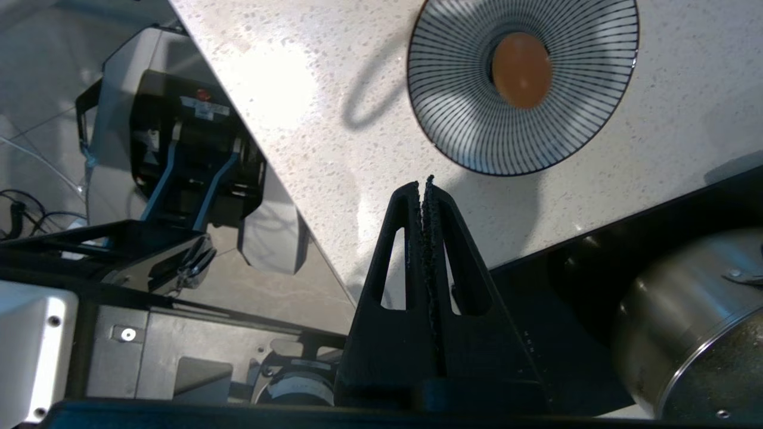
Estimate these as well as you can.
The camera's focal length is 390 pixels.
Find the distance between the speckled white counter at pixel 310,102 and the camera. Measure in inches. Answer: Approx. 13.3 inches
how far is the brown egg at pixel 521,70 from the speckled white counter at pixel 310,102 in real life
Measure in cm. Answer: Approx. 17.7 centimetres
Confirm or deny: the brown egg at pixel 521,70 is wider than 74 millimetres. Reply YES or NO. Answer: NO
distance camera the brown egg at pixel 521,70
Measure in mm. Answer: Approx. 296 millimetres
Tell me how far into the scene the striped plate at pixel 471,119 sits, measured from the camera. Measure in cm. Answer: Approx. 33.6 centimetres
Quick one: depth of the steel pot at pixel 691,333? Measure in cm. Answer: Approx. 33.5 centimetres
